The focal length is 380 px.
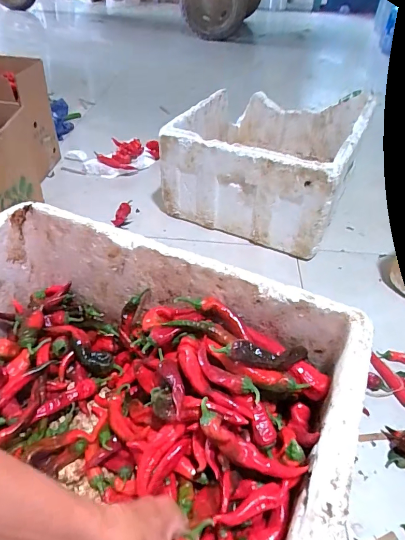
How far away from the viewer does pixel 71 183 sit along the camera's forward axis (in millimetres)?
1212

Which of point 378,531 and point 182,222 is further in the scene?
point 182,222

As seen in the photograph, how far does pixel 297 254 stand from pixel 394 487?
0.539 m

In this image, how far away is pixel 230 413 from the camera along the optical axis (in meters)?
0.447

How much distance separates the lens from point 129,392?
597 millimetres

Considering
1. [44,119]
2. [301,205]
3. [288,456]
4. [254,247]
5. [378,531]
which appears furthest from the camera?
[44,119]

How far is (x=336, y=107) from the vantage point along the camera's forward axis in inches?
52.85

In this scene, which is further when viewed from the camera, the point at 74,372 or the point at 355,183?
the point at 355,183

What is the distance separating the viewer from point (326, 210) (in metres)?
0.869

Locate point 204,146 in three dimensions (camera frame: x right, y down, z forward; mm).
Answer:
(6, -292, 897)

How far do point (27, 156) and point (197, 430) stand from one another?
38.58 inches

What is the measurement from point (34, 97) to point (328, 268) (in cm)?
95.0

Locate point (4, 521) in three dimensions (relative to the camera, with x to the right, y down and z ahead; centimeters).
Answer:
(-14.9, 19.0, 28.5)

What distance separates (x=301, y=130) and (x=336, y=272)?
2.326 ft

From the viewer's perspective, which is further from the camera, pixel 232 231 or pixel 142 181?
pixel 142 181

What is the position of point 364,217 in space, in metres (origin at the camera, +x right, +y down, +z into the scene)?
(0.488, -0.157, 1.141)

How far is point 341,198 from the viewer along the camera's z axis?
1.174 meters

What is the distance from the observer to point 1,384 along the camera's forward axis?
1.823 ft

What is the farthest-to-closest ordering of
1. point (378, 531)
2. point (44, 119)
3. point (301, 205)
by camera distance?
1. point (44, 119)
2. point (301, 205)
3. point (378, 531)

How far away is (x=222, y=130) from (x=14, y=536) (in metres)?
1.200

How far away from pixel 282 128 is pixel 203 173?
2.166 feet

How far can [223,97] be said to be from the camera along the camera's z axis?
121.9 centimetres

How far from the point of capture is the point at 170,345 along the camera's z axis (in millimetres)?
550
